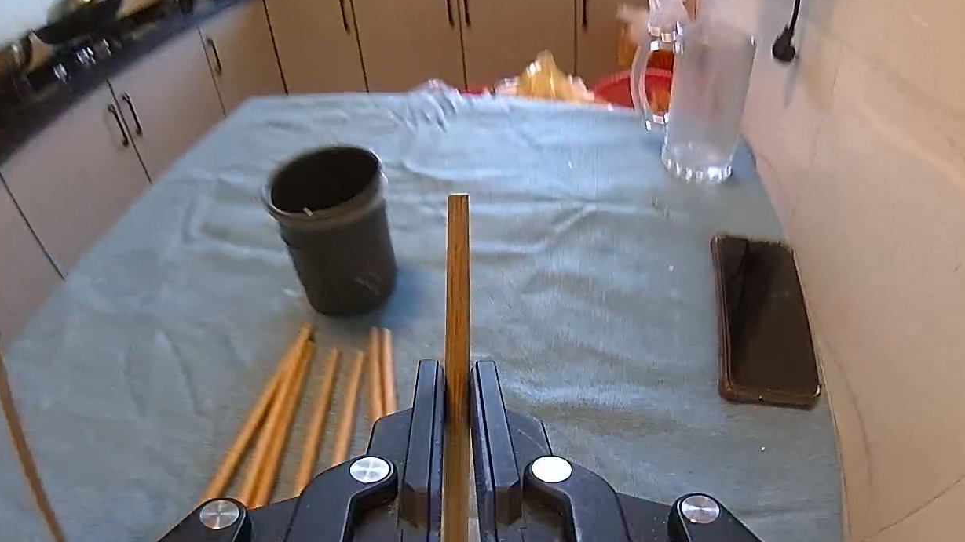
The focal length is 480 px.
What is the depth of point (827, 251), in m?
0.442
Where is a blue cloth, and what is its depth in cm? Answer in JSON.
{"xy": [140, 367], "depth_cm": 32.1}
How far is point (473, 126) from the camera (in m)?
0.550
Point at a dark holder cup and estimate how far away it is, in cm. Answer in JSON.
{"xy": [310, 215], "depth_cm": 28.2}
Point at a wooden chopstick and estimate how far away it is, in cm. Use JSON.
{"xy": [289, 360], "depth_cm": 32.1}
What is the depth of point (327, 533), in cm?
6.1
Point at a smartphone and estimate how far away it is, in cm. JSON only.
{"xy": [769, 364], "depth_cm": 26.9}
